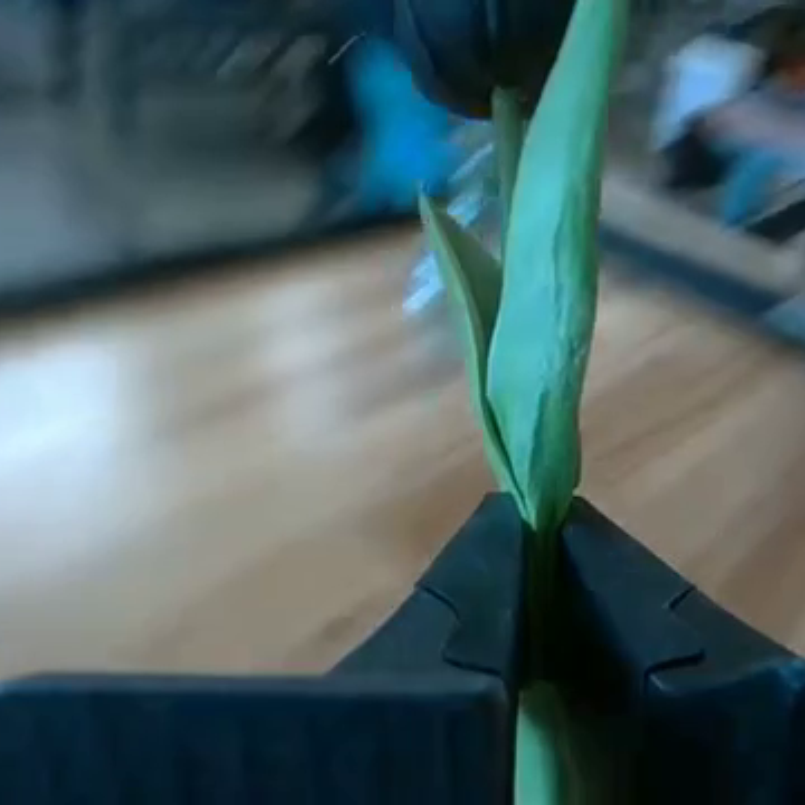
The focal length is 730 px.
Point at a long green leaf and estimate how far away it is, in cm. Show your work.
Location: (551, 249)
Opposite edges: (507, 261), (596, 270)
Span in the image = √((596 - 507)² + (270 - 261)²) = 89 px
Physical span ≈ 1.3 cm
Distance = focal length · physical span / span in the image = 730 · 1.3 / 89 = 10.7 cm
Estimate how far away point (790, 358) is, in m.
0.526
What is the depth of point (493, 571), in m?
0.078
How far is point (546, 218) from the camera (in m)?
0.103
